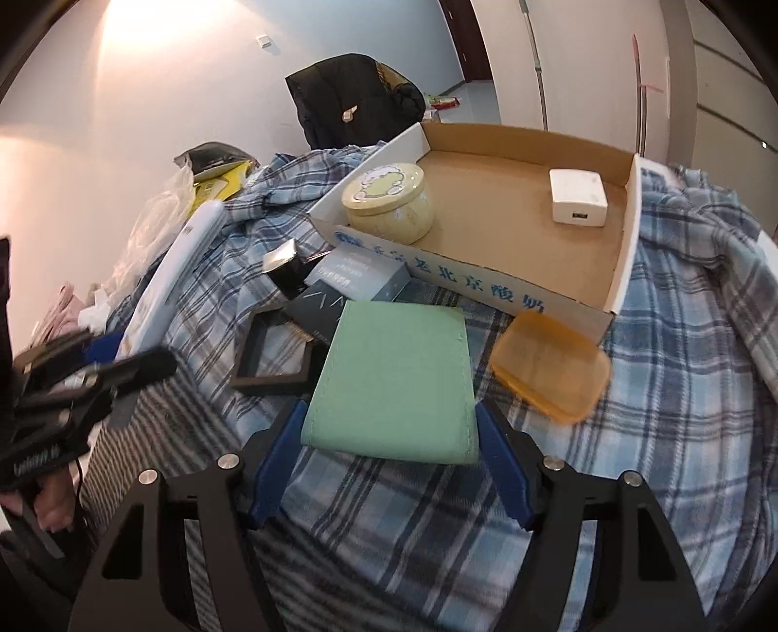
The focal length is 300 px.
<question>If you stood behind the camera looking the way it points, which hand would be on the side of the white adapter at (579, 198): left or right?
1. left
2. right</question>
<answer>2.</answer>
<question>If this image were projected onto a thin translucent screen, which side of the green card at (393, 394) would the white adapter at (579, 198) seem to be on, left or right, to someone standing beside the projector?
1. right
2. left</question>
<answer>1.</answer>
